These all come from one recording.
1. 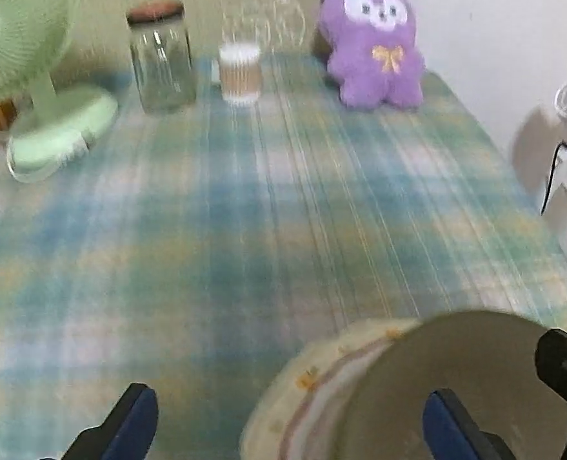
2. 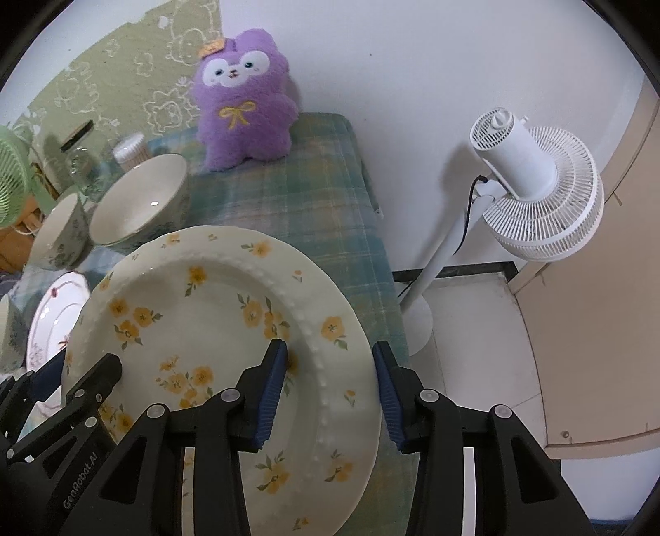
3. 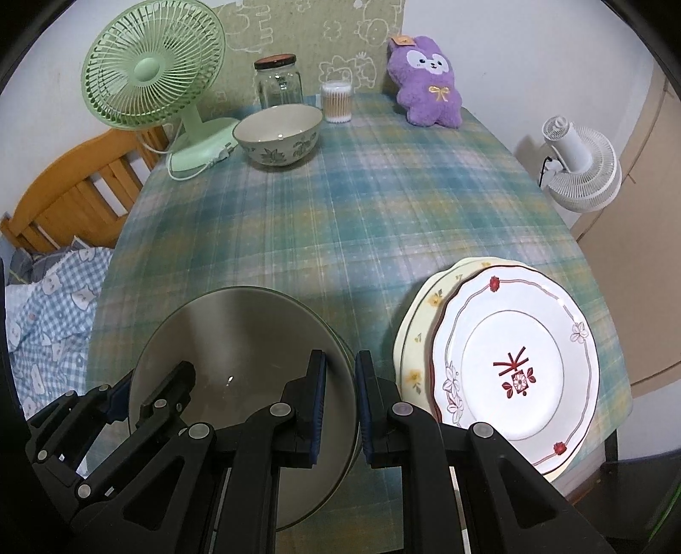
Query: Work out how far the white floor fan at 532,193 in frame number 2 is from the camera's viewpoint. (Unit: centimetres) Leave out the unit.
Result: 30.9
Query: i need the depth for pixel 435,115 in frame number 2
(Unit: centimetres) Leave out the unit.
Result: 38.9
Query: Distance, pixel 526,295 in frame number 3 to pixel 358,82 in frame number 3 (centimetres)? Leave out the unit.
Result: 54.1
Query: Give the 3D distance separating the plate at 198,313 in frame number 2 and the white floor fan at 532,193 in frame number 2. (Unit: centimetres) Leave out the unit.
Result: 48.8
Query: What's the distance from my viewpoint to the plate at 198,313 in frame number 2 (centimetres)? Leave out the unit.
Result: 14.2
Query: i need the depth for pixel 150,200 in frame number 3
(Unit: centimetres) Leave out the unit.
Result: 33.5
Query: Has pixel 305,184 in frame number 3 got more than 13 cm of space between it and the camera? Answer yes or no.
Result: yes
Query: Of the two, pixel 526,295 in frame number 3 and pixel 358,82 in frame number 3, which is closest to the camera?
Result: pixel 526,295 in frame number 3
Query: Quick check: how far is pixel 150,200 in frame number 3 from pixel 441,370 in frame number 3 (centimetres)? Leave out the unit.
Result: 46.7
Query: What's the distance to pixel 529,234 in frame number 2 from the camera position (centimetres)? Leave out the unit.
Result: 32.3
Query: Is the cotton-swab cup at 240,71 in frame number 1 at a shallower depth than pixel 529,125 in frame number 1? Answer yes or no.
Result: yes
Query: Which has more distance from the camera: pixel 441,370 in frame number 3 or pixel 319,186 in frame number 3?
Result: pixel 319,186 in frame number 3
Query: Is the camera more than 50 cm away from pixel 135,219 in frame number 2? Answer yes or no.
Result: no
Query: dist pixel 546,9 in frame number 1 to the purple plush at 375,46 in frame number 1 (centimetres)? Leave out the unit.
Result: 40.4
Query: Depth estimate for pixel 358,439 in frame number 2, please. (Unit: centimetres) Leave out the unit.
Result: 9.0
